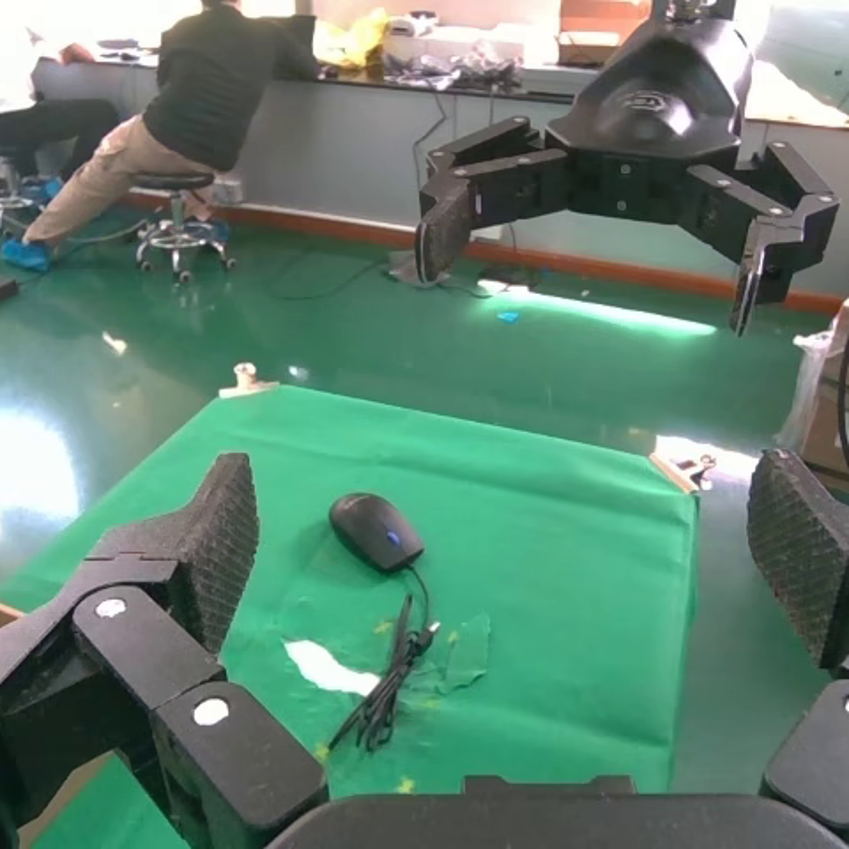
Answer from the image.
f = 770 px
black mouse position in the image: x=379, y=527
